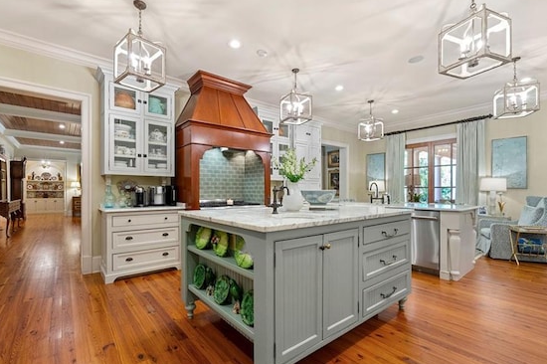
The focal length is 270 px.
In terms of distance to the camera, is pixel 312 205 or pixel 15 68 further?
pixel 15 68

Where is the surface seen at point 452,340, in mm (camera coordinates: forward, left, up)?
(1983, -1300, -1164)

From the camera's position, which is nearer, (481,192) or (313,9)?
(313,9)

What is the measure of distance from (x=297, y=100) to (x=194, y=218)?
2.09 meters

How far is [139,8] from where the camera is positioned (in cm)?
250

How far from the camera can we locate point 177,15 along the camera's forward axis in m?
2.65

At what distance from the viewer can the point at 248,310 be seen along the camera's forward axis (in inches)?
64.9

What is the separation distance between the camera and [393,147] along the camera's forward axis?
7.21 meters

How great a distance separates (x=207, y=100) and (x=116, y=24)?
1.40m

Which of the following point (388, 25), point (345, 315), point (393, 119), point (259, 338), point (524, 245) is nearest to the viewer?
point (259, 338)

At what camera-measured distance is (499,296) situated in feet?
9.31

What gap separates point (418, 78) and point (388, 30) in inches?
67.3

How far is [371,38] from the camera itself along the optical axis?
10.5ft

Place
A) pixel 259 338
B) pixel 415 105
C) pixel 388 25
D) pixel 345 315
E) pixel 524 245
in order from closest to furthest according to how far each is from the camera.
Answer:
pixel 259 338 < pixel 345 315 < pixel 388 25 < pixel 524 245 < pixel 415 105

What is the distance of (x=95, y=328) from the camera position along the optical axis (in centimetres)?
200

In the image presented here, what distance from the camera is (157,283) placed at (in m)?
3.04

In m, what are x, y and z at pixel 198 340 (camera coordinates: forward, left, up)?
(1.89, 0.56, -1.17)

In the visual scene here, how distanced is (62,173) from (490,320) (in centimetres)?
1484

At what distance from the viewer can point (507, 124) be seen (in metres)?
5.58

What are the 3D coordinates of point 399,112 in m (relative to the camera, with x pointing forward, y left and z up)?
(6.36, -2.87, 1.58)

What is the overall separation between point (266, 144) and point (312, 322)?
3.28m

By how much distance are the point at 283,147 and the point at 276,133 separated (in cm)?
34

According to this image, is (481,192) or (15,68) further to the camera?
(481,192)
